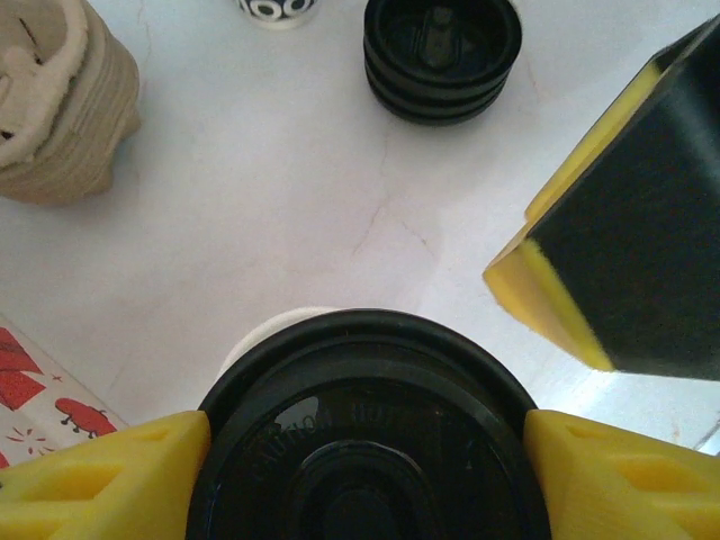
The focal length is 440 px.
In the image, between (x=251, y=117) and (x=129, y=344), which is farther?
(x=251, y=117)

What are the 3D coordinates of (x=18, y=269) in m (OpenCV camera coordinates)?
(-0.215, 0.000, 0.275)

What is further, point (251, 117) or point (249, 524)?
point (251, 117)

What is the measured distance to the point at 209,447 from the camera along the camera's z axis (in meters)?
0.089

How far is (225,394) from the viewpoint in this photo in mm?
93

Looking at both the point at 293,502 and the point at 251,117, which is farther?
the point at 251,117

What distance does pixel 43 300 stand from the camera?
27.2 cm

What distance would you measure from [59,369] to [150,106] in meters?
0.176

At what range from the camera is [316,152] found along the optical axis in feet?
0.934

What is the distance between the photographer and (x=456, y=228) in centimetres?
27.5

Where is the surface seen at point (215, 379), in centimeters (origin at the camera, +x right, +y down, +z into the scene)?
(-8.6, 6.5, 26.1)

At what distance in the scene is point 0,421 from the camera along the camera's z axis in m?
0.188

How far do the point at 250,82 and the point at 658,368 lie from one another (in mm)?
285

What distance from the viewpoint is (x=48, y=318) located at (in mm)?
270

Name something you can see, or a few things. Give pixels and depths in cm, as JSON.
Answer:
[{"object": "loose black lid", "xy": [441, 51], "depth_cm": 26.3}, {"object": "round black lid", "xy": [360, 383], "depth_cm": 8.2}]

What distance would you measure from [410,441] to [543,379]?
8.08 inches

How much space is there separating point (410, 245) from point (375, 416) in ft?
0.650

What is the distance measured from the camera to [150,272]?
27.4 cm
